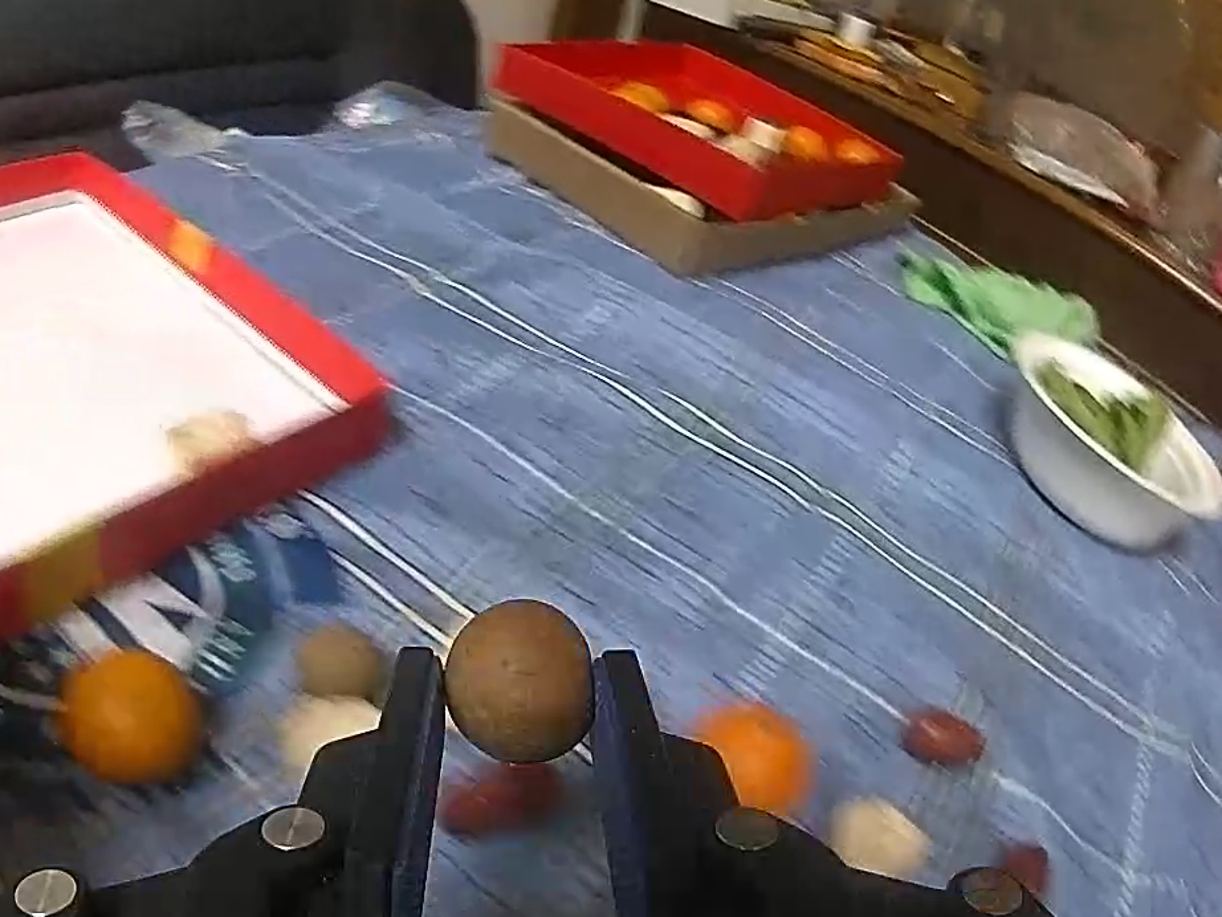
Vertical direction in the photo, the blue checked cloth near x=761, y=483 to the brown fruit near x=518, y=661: down.
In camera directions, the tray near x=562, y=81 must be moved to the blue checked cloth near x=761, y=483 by 0.07 m right, 0.27 m down and 0.19 m back.
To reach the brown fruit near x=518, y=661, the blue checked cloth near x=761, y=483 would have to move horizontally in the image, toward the left.
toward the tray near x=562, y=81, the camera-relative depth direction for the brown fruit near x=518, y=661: farther
